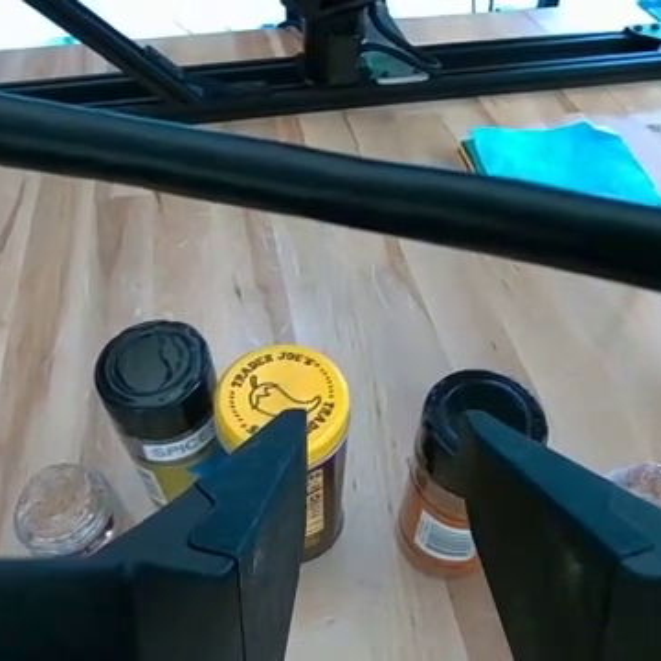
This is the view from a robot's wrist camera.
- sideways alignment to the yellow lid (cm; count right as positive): -2.7
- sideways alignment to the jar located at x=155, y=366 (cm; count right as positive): -7.7
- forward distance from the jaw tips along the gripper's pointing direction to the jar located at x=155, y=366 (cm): 10.9
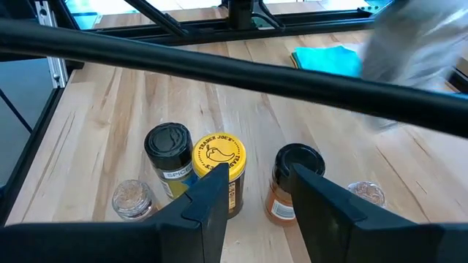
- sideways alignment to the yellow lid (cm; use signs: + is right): -2.9
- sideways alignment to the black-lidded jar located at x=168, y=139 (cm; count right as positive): -7.7
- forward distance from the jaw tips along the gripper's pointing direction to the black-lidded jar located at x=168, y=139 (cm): 11.1
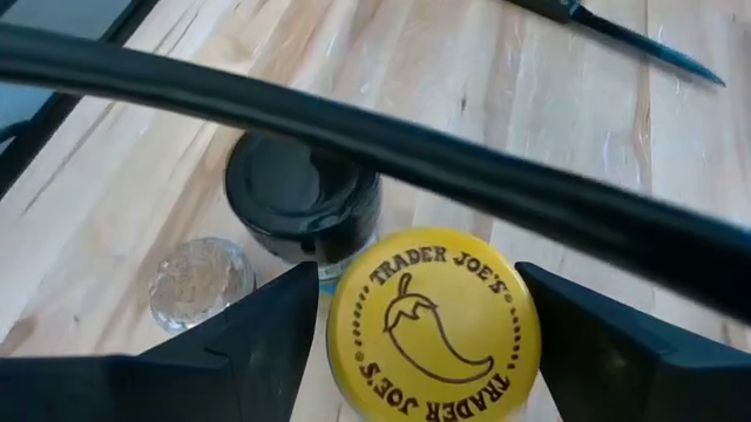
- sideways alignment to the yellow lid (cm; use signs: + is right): +0.1
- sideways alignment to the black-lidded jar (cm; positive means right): -3.1
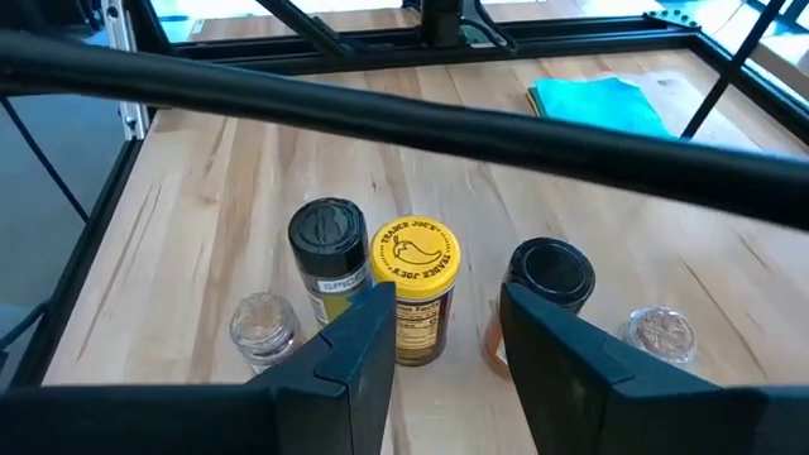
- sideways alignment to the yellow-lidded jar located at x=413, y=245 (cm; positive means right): -1.0
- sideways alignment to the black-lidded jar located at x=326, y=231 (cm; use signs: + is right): -5.8
